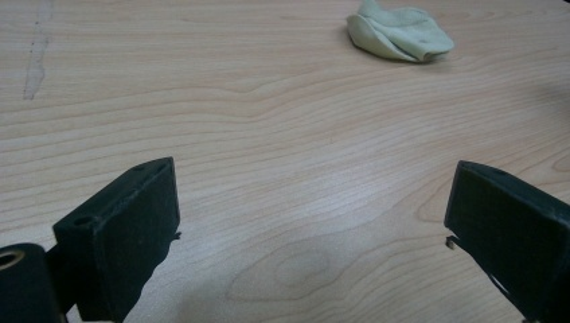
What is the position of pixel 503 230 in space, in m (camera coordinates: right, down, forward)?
(0.055, 0.017, 0.073)

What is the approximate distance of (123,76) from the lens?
0.189 metres

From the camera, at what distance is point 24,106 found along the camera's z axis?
15.9 centimetres

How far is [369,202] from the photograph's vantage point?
148 mm

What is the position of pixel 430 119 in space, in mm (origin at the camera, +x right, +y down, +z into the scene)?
(102, -30, 203)

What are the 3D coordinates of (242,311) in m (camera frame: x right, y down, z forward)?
(-0.016, 0.055, 0.107)

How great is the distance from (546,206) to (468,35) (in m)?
0.332

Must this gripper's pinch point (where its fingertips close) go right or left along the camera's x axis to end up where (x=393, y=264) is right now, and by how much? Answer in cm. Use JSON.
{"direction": "right", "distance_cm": 3.8}

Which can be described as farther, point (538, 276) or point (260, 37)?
point (260, 37)

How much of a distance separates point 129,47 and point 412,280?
23.2cm

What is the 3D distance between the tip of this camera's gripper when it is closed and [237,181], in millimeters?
46

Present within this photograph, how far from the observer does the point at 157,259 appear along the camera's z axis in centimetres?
8.0

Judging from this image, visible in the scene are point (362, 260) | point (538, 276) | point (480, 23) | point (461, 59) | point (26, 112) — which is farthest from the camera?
point (480, 23)

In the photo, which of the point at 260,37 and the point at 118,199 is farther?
the point at 260,37

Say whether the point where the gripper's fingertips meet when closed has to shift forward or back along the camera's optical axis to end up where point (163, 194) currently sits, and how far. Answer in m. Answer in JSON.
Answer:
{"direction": "back", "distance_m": 0.031}

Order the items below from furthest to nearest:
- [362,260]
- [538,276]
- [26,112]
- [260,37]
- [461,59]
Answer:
[461,59] → [260,37] → [26,112] → [362,260] → [538,276]

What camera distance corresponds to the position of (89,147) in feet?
0.482

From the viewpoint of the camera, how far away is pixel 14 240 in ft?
0.369

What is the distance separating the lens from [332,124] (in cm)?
18.5

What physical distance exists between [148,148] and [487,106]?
0.800 ft

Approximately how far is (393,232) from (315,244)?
0.039 m

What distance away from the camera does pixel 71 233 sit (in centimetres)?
5.6

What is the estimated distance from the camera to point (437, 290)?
0.122 metres

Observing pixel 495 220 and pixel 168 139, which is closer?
pixel 495 220

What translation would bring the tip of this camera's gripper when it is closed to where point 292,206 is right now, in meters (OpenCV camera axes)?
(-0.006, 0.014, 0.027)

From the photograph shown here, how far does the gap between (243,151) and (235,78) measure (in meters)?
0.070

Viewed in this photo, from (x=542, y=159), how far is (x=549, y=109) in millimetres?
77
